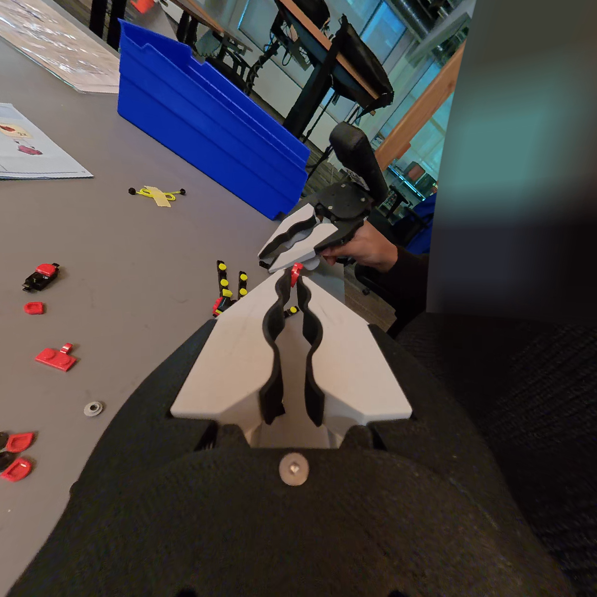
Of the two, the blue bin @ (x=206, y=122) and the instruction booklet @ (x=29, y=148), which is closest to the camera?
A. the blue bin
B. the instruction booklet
B.
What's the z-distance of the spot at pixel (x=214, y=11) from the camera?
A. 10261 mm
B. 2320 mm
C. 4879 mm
C.
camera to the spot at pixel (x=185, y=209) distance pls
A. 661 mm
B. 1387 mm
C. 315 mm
C.
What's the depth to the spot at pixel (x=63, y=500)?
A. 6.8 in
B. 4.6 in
B.
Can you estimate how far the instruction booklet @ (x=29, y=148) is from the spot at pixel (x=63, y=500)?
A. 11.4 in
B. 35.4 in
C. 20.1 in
A.
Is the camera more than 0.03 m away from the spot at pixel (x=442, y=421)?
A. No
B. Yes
B.
